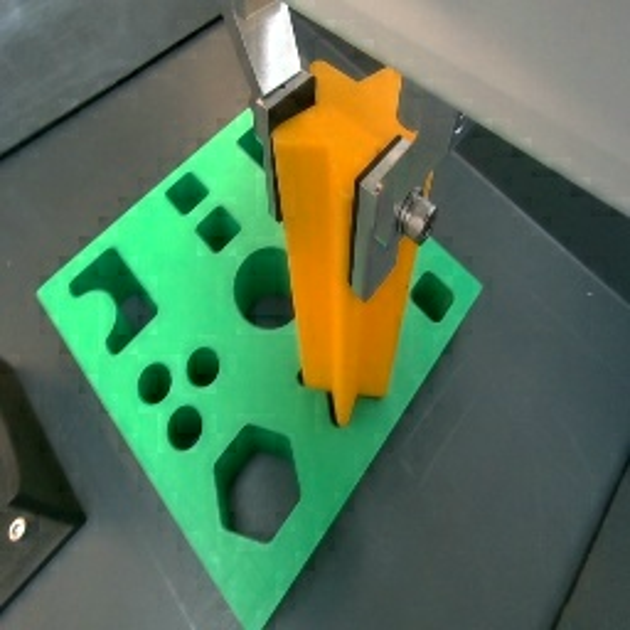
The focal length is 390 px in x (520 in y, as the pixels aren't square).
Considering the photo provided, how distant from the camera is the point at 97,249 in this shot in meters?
0.29

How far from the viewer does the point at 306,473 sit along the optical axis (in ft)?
0.76

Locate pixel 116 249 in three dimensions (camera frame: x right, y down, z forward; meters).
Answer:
(-0.144, -0.037, 0.287)

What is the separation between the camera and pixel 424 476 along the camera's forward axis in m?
0.28

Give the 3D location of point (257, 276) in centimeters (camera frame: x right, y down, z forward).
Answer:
(-4.1, -2.3, 31.0)

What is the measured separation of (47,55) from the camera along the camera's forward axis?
384 millimetres

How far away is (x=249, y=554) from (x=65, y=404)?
17.7cm

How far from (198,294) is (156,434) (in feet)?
0.26

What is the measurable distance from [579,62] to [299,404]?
0.675ft

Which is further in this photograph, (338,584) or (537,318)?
(537,318)

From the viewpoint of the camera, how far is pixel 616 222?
12.30 inches

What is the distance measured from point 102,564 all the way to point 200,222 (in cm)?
19.2

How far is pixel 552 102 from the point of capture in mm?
65

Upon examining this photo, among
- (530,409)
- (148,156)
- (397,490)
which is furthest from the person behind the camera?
(148,156)

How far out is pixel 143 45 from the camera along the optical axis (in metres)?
0.43

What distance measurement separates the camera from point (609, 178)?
6.4 cm

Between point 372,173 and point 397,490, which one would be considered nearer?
point 372,173

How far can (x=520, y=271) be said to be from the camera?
1.130 ft

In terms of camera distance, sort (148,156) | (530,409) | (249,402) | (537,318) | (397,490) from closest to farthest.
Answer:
(249,402), (397,490), (530,409), (537,318), (148,156)

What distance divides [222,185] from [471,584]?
0.28 metres

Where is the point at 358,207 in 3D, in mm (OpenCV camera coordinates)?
(15, -23, 112)

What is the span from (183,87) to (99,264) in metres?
0.21
